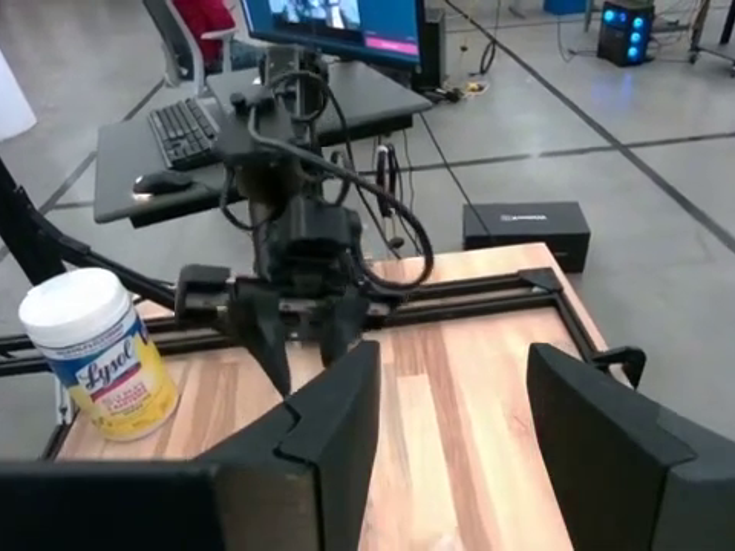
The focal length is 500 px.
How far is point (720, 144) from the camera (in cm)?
323.6
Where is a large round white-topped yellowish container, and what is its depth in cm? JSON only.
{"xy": [78, 316], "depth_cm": 53.7}
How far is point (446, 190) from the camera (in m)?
2.933
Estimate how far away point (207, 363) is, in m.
0.754
